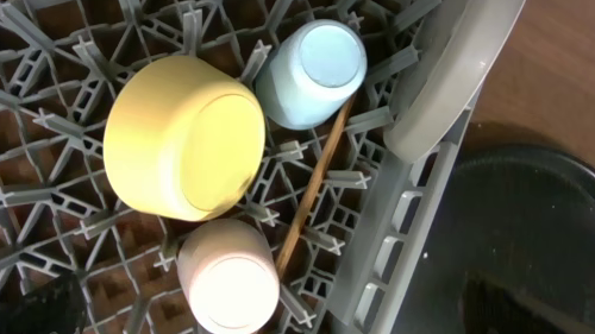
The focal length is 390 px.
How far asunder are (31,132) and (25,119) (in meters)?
0.011

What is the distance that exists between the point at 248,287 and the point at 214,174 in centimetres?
7.6

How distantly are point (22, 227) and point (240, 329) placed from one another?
198 mm

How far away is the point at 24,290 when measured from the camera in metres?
0.291

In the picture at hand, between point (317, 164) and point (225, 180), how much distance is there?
107 millimetres

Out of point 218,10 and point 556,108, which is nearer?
point 218,10

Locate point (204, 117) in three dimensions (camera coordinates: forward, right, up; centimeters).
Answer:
(23.1, -5.7, 3.0)

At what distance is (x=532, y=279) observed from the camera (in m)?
0.432

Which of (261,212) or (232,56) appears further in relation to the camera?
(232,56)

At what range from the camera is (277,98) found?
0.956 feet

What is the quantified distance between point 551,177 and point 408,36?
9.22 inches

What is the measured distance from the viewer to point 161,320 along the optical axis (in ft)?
1.087

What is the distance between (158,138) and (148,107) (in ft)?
0.068

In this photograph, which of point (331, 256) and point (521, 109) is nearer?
point (331, 256)

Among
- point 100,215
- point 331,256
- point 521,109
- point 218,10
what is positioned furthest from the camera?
point 521,109

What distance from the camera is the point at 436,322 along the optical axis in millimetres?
400

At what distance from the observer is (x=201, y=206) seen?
253 mm

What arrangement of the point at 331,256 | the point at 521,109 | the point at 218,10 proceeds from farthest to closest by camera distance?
the point at 521,109
the point at 331,256
the point at 218,10

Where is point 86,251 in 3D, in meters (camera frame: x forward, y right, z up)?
(0.310, -0.175, -0.070)

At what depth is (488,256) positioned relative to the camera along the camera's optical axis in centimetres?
41.9

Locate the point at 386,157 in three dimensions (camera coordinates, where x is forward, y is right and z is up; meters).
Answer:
(0.372, 0.083, 0.009)

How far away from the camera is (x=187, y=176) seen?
9.22 inches

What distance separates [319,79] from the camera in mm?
260
